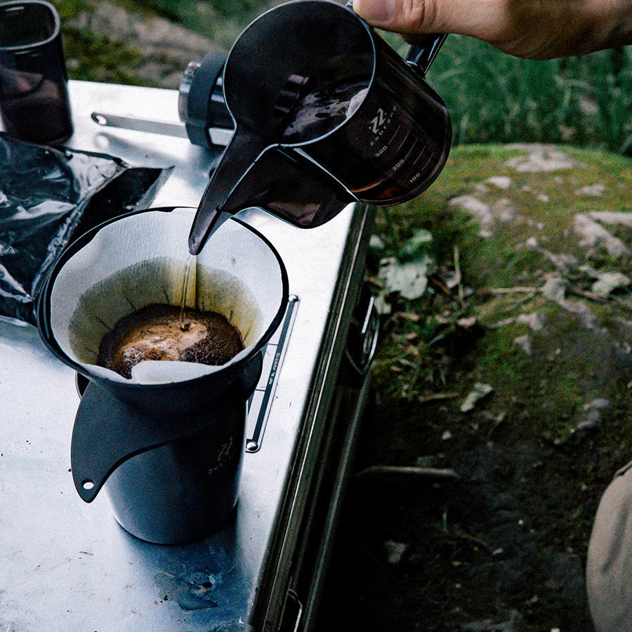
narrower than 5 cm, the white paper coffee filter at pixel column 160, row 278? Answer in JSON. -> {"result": false}
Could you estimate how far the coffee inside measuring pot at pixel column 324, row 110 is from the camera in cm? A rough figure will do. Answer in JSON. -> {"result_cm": 51}
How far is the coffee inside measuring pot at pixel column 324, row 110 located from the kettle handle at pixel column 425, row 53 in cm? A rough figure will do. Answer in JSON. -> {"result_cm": 6}
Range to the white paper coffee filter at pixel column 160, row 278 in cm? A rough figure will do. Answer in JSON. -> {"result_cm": 50}
